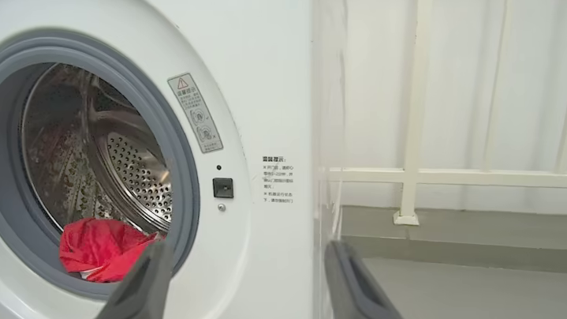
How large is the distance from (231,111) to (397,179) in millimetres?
987

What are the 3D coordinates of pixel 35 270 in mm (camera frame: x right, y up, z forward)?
(-348, -151, 488)

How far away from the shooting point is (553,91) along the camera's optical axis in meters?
1.207

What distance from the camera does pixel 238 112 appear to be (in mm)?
364

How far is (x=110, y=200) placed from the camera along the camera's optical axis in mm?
824

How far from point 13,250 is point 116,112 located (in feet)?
1.295

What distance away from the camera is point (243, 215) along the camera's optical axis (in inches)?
15.88

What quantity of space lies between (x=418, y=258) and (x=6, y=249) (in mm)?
1048

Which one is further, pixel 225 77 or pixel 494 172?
pixel 494 172

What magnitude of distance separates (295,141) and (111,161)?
635 millimetres

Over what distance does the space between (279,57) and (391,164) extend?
1042mm

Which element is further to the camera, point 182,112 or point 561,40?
point 561,40

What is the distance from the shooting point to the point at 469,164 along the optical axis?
1289 millimetres

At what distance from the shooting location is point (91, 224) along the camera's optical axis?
0.557m

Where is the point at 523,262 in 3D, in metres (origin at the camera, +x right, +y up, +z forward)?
(0.654, -0.284, 1.109)

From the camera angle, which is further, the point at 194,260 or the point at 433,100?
the point at 433,100

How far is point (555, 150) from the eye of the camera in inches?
48.41

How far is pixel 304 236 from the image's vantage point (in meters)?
0.379

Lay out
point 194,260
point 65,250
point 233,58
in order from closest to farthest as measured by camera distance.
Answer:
point 233,58
point 194,260
point 65,250

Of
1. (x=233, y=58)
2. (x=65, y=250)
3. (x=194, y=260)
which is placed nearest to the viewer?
(x=233, y=58)

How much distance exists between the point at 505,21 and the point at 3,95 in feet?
3.822

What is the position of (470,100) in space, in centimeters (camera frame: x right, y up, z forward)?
(54.6, 16.9, 126.0)

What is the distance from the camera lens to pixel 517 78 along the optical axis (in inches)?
48.12
